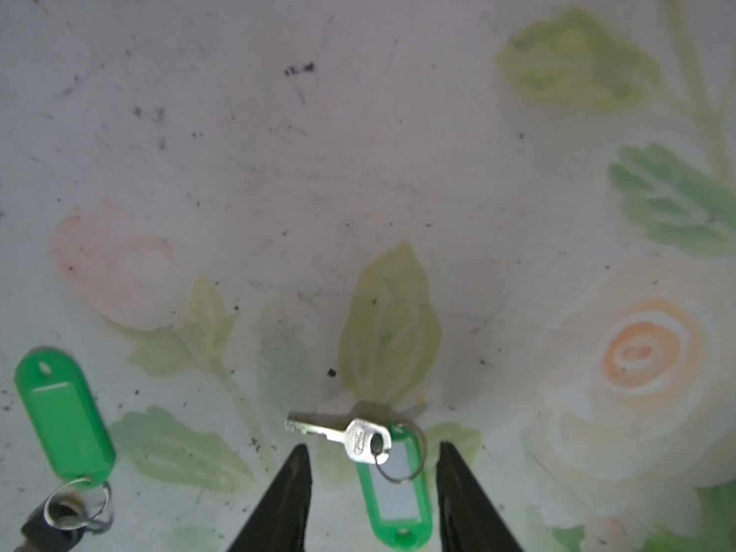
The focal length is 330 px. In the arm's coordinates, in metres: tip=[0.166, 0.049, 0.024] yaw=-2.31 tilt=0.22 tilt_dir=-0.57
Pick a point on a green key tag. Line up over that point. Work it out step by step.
Green key tag: at (50, 381)
Going straight down, the gripper lands at: (377, 421)
Error right in the picture ≈ -0.109 m
Error up in the picture ≈ 0.011 m
Picture right, in the arm's axes = (cos(yaw), sin(yaw)) = (cos(-2.31), sin(-2.31)) = (-0.674, -0.739)
Picture up, in the arm's axes = (-sin(yaw), cos(yaw)) = (0.739, -0.674)
Move = error right · picture right + error up · picture up = -0.109 · (-0.674, -0.739) + 0.011 · (0.739, -0.674) = (0.082, 0.073) m
Target = tip + move = (0.166, 0.049) + (0.082, 0.073) = (0.248, 0.122) m
Distance to move = √(0.082² + 0.073²) = 0.110 m
Lined up to begin with (within 0.02 m)? 0.110 ≥ 0.02, so no
